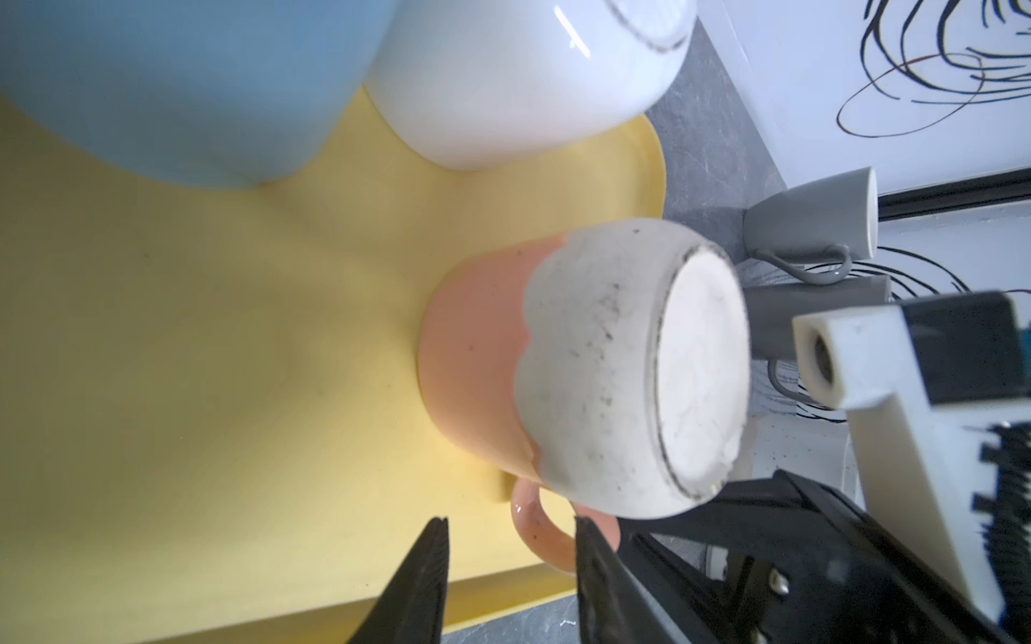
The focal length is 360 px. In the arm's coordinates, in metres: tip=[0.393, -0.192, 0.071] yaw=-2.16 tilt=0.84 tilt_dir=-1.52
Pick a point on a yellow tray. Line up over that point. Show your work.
Yellow tray: at (231, 468)
Going straight down, the gripper lands at: (402, 468)
Offset right in the image ≈ -0.052 m
Offset up in the image ≈ 0.013 m
Image right, in the arm's axes = (cos(yaw), sin(yaw)) = (cos(-2.16), sin(-2.16)) = (-0.556, -0.831)
Image up, in the arm's axes = (-sin(yaw), cos(yaw)) = (0.831, -0.556)
Move = offset right * image right + offset up * image up = -0.052 * (-0.556, -0.831) + 0.013 * (0.831, -0.556) = (0.040, 0.036) m
New position = tip + move = (0.393, -0.192) + (0.040, 0.036) = (0.433, -0.156) m
Distance to move = sqrt(0.040^2 + 0.036^2) = 0.054 m
Lined up already (within 0.02 m)? 0.054 >= 0.02, so no
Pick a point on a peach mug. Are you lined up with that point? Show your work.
Peach mug: at (585, 338)
Going straight down, the gripper lands at: (402, 468)
Offset right in the image ≈ 0.008 m
Offset up in the image ≈ 0.049 m
Image right, in the arm's axes = (cos(yaw), sin(yaw)) = (cos(-2.16), sin(-2.16)) = (-0.556, -0.831)
Image up, in the arm's axes = (-sin(yaw), cos(yaw)) = (0.831, -0.556)
Move = offset right * image right + offset up * image up = 0.008 * (-0.556, -0.831) + 0.049 * (0.831, -0.556) = (0.036, -0.034) m
New position = tip + move = (0.393, -0.192) + (0.036, -0.034) = (0.429, -0.226) m
Distance to move = sqrt(0.036^2 + (-0.034)^2) = 0.050 m
Lined up (within 0.02 m)? 0.050 >= 0.02, so no
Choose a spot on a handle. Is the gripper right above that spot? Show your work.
Handle: at (832, 276)
Going straight down, the gripper lands at: (402, 468)
Offset right in the image ≈ 0.381 m
Offset up in the image ≈ 0.094 m
Image right, in the arm's axes = (cos(yaw), sin(yaw)) = (cos(-2.16), sin(-2.16)) = (-0.556, -0.831)
Image up, in the arm's axes = (-sin(yaw), cos(yaw)) = (0.831, -0.556)
Move = offset right * image right + offset up * image up = 0.381 * (-0.556, -0.831) + 0.094 * (0.831, -0.556) = (-0.134, -0.369) m
New position = tip + move = (0.393, -0.192) + (-0.134, -0.369) = (0.259, -0.561) m
Distance to move = sqrt((-0.134)^2 + (-0.369)^2) = 0.393 m
Lined up (within 0.02 m)? 0.393 >= 0.02, so no
